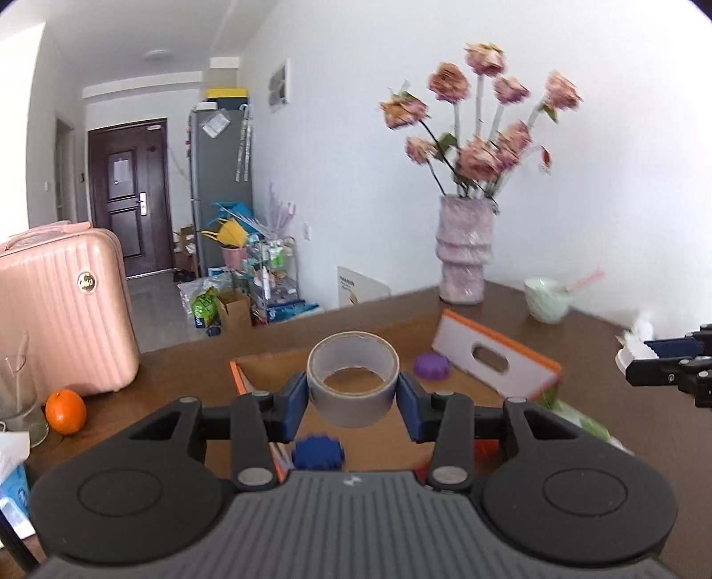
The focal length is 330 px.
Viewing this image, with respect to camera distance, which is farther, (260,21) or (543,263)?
(260,21)

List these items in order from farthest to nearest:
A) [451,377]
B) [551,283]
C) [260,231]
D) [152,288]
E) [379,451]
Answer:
[152,288] > [260,231] > [551,283] > [451,377] > [379,451]

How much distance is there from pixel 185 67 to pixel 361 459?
4.407 metres

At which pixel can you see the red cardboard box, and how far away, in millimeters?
(493,352), 431 millimeters

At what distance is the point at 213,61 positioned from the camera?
2.688 meters

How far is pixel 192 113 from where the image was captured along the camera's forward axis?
7.674 ft

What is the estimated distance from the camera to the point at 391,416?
0.378 meters

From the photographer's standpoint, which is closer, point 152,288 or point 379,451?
point 379,451

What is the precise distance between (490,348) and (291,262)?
6.163 ft

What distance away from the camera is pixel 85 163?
9.853ft

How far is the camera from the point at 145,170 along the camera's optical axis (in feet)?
11.636

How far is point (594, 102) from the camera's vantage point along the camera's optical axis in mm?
508

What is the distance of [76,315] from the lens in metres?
0.327

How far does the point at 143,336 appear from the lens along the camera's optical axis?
7.432ft

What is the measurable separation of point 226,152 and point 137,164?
1.974 m

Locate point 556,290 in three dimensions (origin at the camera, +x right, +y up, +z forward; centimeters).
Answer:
(45.9, 1.6, 65.9)

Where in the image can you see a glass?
(20,401)

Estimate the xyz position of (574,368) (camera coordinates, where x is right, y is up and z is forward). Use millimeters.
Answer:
(356, -115, 446)

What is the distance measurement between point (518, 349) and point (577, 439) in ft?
1.179
